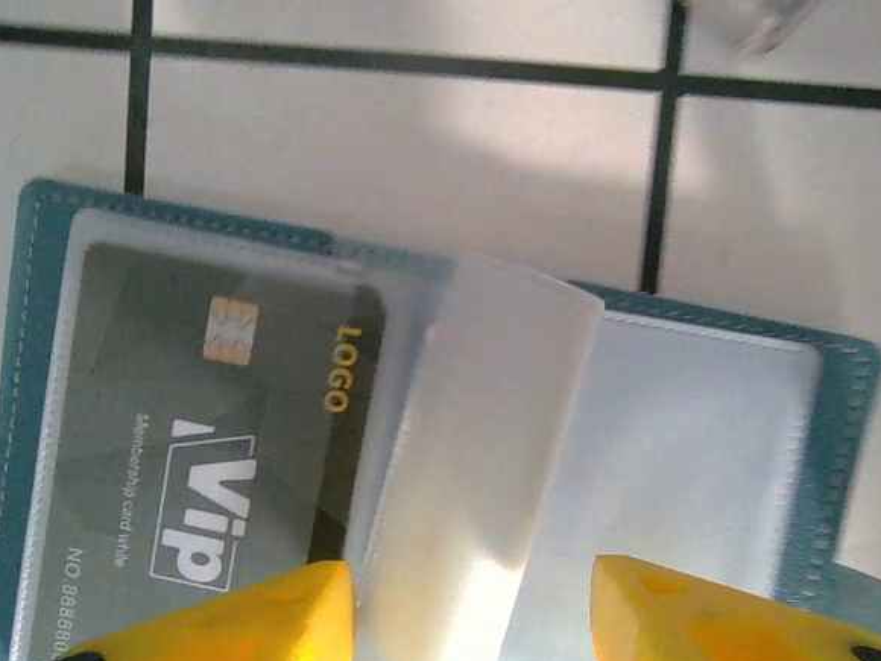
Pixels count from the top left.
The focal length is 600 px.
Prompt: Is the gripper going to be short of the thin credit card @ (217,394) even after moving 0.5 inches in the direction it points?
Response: yes

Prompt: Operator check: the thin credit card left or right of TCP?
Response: left

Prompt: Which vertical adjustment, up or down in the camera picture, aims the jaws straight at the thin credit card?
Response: up

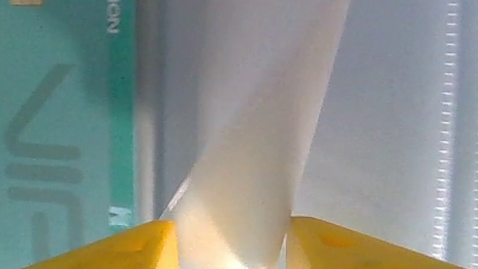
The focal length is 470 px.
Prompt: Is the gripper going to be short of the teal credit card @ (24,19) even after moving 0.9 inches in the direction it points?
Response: yes

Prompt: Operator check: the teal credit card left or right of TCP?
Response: left

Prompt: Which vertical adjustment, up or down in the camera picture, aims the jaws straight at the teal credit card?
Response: up

